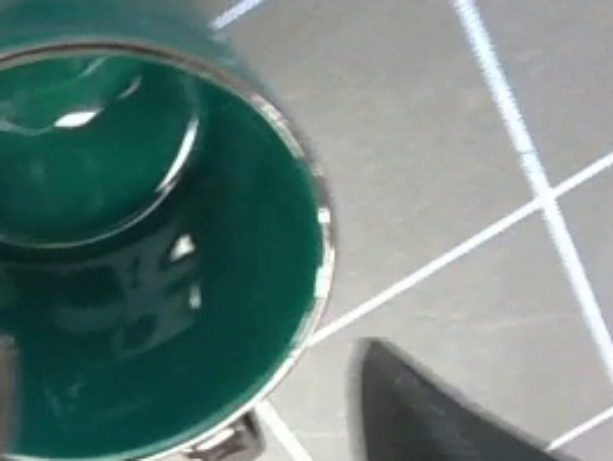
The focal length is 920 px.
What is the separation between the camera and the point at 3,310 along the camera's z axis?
20.9 centimetres

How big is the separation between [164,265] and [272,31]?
6.6 cm

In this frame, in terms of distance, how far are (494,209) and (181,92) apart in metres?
0.109

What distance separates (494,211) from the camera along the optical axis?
0.286 metres

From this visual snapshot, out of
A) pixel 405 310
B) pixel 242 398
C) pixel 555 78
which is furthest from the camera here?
pixel 405 310

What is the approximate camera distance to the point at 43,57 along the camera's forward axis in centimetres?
13.3

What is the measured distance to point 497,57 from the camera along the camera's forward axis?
10.26 inches

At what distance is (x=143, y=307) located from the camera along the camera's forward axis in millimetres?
211

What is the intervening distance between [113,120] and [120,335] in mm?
57

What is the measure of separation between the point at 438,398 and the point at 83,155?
0.137 m

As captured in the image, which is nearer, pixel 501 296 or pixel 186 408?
pixel 186 408

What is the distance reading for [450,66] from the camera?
25.8 cm

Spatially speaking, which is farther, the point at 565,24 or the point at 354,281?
the point at 354,281

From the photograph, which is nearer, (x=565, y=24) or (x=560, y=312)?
(x=565, y=24)

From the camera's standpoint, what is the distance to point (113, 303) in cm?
21.7

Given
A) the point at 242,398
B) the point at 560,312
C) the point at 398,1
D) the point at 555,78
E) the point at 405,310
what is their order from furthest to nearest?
the point at 560,312
the point at 405,310
the point at 555,78
the point at 398,1
the point at 242,398

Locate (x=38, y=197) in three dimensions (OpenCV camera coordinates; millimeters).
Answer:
(-69, -8, 230)

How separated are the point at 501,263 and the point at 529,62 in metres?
0.066

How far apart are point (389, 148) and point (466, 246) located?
0.046m

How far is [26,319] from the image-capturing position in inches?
8.24

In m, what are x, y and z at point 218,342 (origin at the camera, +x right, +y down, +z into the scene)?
(-0.018, 0.023, 0.189)

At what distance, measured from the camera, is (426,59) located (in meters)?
0.254

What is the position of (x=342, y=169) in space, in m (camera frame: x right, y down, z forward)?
(0.010, -0.017, 0.263)
